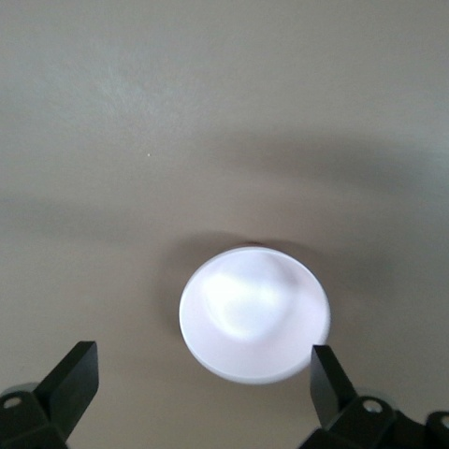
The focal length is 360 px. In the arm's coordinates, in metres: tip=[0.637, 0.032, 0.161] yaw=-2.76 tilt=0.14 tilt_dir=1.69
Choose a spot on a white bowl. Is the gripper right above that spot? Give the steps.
White bowl: pixel (254, 313)
Where the gripper would land: (221, 262)
Error right in the image ≈ 0.029 m
Error up in the image ≈ -0.049 m
Image right, in the arm's axes = (cos(yaw), sin(yaw)) = (cos(-2.76), sin(-2.76)) = (-0.928, -0.372)
Image up, in the arm's axes = (-sin(yaw), cos(yaw)) = (0.372, -0.928)
Move = error right · image right + error up · image up = 0.029 · (-0.928, -0.372) + (-0.049) · (0.372, -0.928) = (-0.045, 0.035) m
Target = tip + move = (0.637, 0.032) + (-0.045, 0.035) = (0.592, 0.067) m
Length of the move = √((-0.045)² + 0.035²) = 0.057 m
Lined up (within 0.02 m)? 0.057 ≥ 0.02, so no
